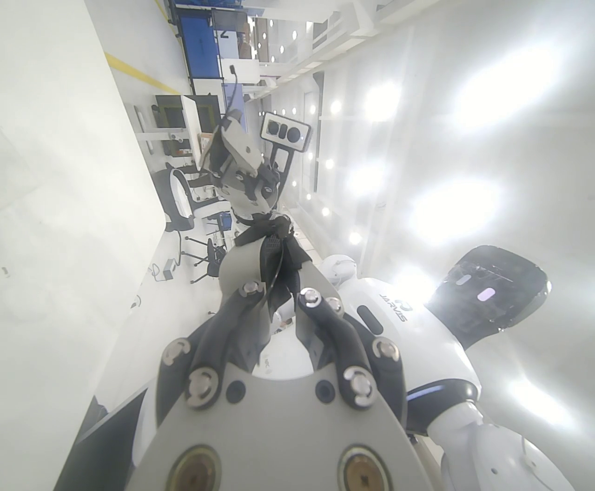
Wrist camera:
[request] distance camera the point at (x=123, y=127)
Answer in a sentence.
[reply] From where the picture was taken, the point at (x=123, y=127) is about 0.513 metres away.
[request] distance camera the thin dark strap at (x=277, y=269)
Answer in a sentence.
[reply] From where the picture was taken, the thin dark strap at (x=277, y=269) is about 0.144 metres away.
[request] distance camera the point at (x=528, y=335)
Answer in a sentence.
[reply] From where the picture was taken, the point at (x=528, y=335) is about 2.240 metres away.
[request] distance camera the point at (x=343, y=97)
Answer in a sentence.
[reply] From where the picture was taken, the point at (x=343, y=97) is about 4.591 metres away.
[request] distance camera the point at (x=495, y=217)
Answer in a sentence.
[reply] From where the picture was taken, the point at (x=495, y=217) is about 2.076 metres away.
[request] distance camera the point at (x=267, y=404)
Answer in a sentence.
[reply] From where the picture was taken, the point at (x=267, y=404) is about 0.062 metres away.
